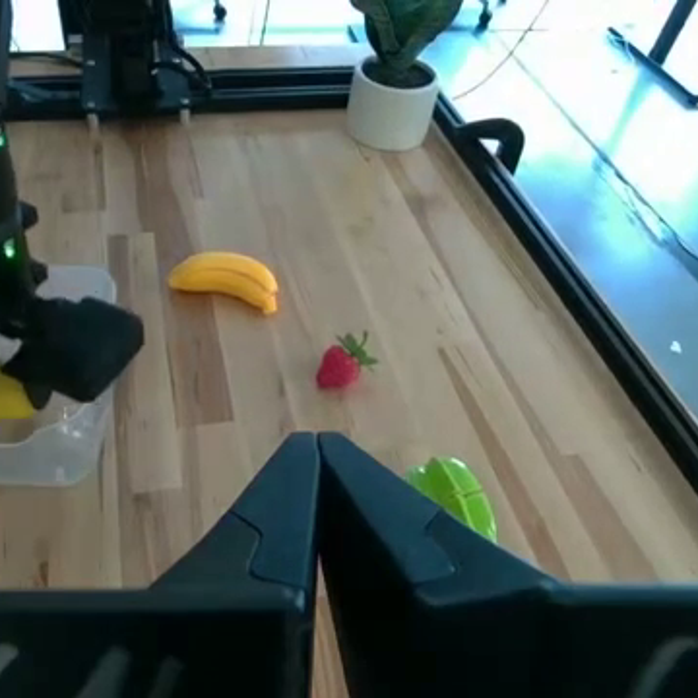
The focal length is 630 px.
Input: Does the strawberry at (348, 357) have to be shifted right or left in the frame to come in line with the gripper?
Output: left
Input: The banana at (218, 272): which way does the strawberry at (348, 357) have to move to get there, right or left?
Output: left
